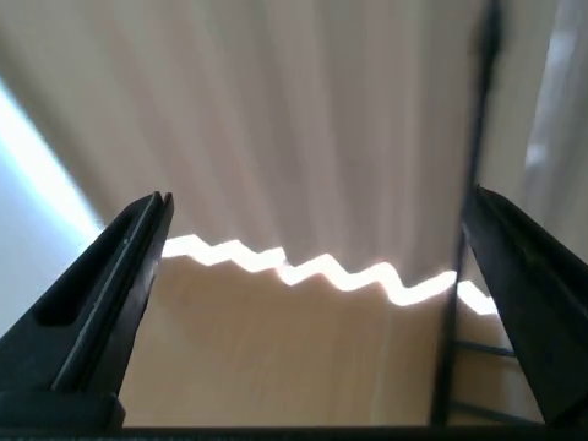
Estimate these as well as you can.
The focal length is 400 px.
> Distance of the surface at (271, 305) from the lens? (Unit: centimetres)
131.9 cm.
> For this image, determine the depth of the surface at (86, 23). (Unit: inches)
31.1 in.
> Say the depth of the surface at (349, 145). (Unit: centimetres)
87.8 cm.
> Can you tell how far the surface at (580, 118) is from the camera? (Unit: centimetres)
72.7 cm.
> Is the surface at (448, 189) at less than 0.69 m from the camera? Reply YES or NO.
NO.
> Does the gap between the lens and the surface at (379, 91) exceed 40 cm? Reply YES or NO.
YES.
